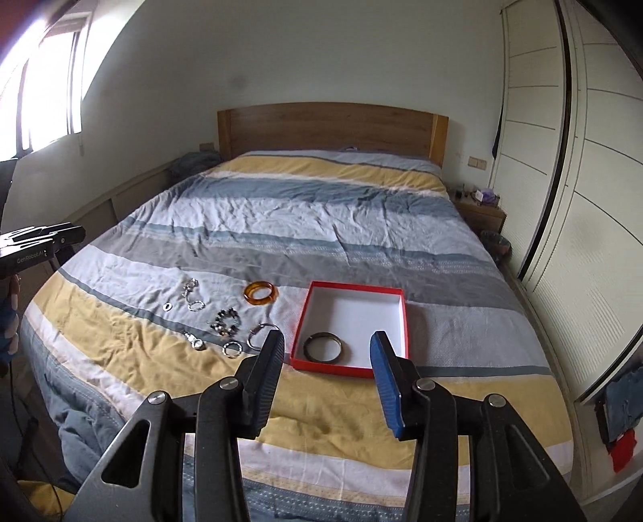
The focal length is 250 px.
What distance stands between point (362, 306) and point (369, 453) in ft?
1.044

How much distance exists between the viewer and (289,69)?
143.1cm

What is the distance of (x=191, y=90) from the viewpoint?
5.018 feet

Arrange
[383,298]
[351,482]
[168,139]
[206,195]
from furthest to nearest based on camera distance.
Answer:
[168,139] > [206,195] > [383,298] > [351,482]

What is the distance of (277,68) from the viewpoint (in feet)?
4.683

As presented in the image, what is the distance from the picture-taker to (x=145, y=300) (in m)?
0.522

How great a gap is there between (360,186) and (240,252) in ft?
2.763

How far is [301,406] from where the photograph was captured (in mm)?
354

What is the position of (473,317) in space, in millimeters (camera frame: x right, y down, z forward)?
(351, 105, 517)

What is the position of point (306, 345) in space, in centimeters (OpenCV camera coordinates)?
(-3.9, 13.7, 46.1)

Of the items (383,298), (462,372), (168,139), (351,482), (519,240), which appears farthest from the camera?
(168,139)

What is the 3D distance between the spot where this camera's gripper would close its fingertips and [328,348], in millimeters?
347

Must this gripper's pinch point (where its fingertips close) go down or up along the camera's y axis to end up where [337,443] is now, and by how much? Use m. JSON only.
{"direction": "down", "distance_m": 0.224}

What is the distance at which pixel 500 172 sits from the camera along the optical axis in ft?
4.937

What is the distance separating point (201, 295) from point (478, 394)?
652 mm

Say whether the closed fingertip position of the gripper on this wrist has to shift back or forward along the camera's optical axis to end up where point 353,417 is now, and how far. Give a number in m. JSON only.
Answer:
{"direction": "forward", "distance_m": 0.213}

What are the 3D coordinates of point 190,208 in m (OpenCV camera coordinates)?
(-0.652, -0.314, 1.029)

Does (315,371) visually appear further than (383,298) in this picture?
No

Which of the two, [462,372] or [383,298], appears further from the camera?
[383,298]

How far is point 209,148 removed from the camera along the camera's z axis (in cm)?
190.2

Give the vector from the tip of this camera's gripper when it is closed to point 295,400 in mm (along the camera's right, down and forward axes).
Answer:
(-53, 170, 234)

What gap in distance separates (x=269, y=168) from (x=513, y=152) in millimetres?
1770

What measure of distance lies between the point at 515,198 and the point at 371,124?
3.890ft

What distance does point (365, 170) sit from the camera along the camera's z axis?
4.708ft

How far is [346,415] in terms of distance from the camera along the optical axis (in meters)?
0.344

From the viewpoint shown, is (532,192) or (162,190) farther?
(162,190)

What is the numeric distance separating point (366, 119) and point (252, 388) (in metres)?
1.924
